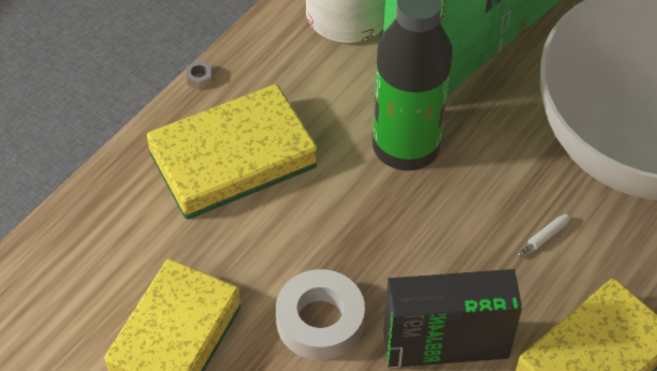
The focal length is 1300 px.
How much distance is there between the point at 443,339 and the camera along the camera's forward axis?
2.796 ft

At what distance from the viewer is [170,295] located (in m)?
0.880

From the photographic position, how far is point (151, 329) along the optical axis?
2.836 feet

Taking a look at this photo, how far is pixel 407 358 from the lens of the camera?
0.870 m

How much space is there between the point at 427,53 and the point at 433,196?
0.425 ft

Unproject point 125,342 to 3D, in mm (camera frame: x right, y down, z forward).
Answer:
(-134, 103, 859)

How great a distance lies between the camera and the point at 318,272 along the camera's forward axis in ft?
2.956

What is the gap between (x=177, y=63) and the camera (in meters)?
1.991

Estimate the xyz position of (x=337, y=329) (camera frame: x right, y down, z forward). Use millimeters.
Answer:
(6, 97, 875)

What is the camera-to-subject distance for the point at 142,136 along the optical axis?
3.253 ft

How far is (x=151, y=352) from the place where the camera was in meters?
0.855
